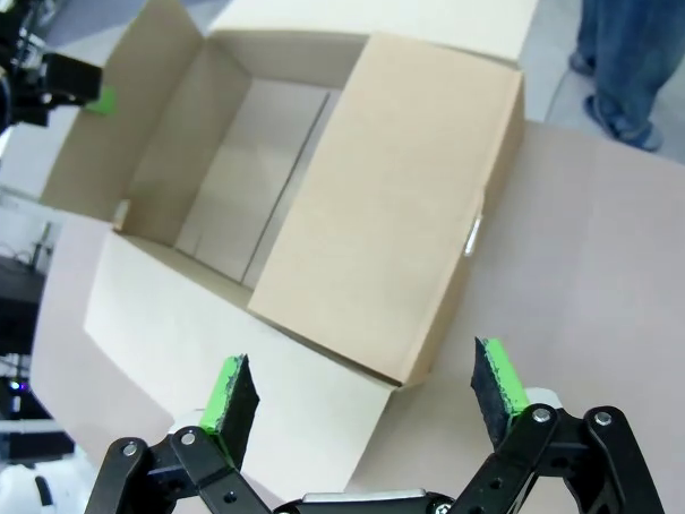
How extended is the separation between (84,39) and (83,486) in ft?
10.229

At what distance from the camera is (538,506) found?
289mm

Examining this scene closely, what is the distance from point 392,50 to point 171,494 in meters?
0.313

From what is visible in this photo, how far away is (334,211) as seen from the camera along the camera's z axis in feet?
0.928

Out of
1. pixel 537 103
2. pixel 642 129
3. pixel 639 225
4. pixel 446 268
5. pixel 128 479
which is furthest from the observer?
pixel 537 103

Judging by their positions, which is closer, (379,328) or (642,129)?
(379,328)

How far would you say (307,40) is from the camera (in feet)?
1.208

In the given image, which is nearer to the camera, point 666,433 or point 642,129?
point 666,433

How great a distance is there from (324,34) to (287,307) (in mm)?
255

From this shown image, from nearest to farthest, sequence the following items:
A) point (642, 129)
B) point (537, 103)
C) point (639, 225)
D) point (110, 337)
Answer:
point (639, 225), point (110, 337), point (642, 129), point (537, 103)

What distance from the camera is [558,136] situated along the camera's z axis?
34.8 centimetres

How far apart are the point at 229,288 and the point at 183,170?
172 mm

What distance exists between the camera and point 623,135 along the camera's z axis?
1.044 metres

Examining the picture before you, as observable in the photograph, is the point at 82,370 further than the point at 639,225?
Yes

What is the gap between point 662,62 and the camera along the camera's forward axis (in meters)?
0.700

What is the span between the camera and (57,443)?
60.05 inches

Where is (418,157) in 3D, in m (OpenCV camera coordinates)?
(0.051, -0.067, 0.270)

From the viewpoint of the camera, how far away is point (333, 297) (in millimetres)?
273

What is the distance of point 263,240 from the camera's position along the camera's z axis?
44.3 centimetres

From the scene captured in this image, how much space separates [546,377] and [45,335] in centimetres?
75.9

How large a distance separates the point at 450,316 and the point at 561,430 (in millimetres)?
240

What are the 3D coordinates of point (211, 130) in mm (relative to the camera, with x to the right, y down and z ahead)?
(-162, -156, 476)

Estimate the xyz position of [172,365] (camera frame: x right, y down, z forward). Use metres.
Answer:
(-0.148, 0.094, 0.332)
